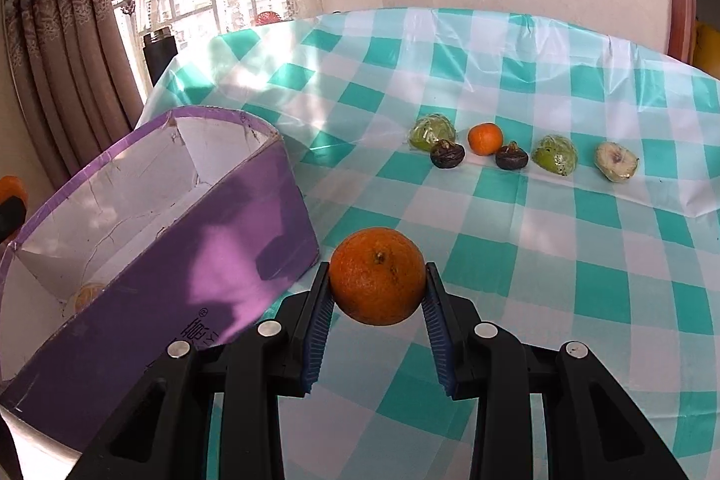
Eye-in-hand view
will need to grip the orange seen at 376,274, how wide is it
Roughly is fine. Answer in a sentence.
Measured across, the orange seen at 376,274 comes to 3 centimeters.

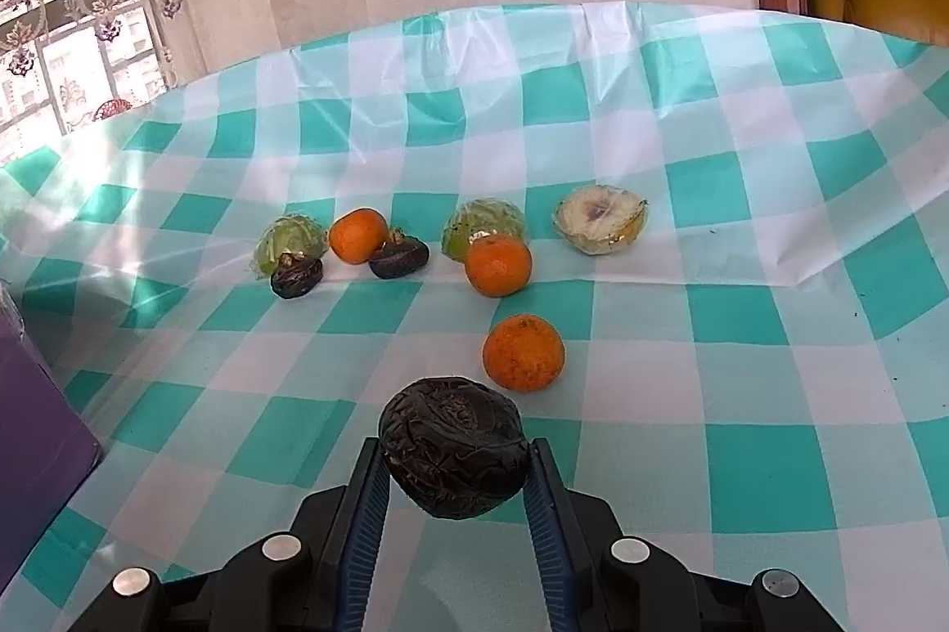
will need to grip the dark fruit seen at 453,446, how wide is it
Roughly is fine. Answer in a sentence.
Measured across, the dark fruit seen at 453,446 comes to 3 centimeters.

